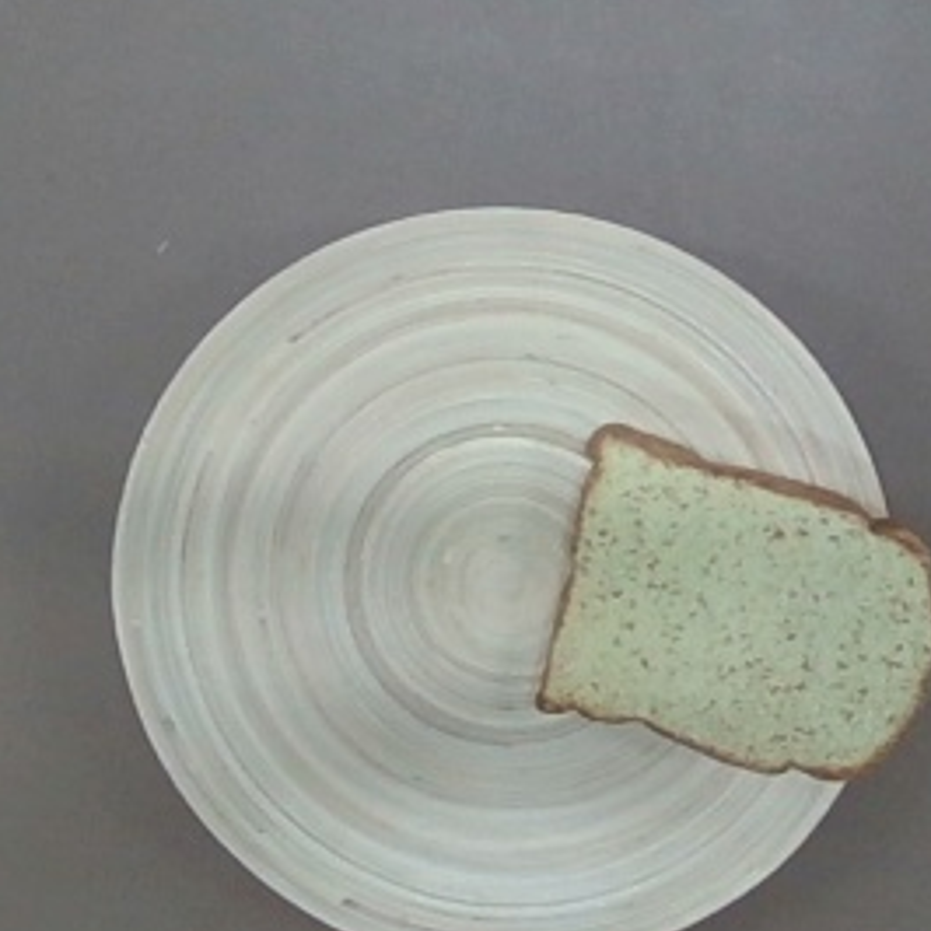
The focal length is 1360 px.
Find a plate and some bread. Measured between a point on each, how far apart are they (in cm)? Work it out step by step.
Plate: at (351, 495), depth ≈ 53.8 cm
Bread: at (740, 617), depth ≈ 50.9 cm
Gap across the image ≈ 15.7 cm
Depth gap = 53.8 - 50.9 = 2.9 cm
Distance = √(gap across the image² + depth gap²) = √(15.7² + 2.9²) = 16.0 cm
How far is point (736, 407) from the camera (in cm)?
51.1
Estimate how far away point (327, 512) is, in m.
0.539
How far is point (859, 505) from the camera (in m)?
0.504
